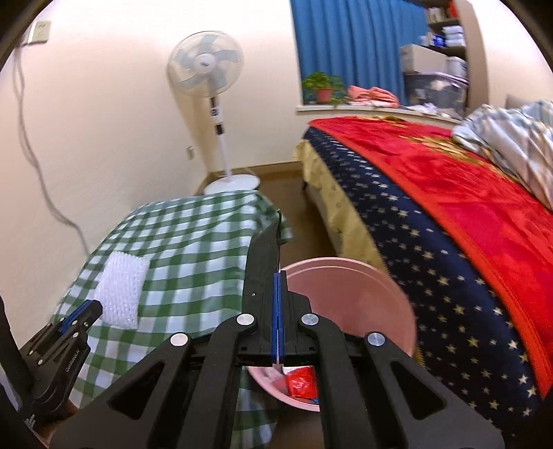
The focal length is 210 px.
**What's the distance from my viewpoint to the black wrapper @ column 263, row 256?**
135 millimetres

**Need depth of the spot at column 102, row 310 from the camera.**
161 millimetres

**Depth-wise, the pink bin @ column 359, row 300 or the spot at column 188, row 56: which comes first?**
The pink bin @ column 359, row 300

